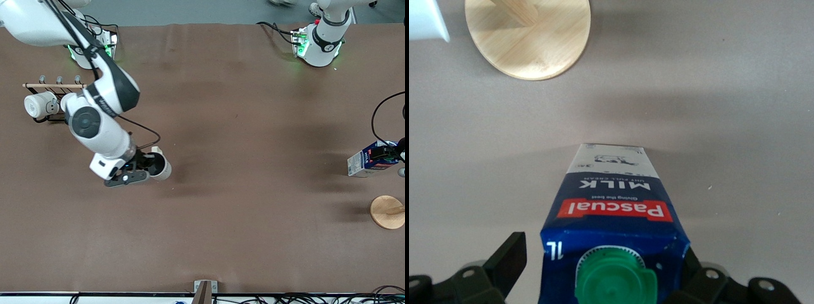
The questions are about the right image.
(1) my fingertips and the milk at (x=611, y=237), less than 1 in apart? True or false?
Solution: false
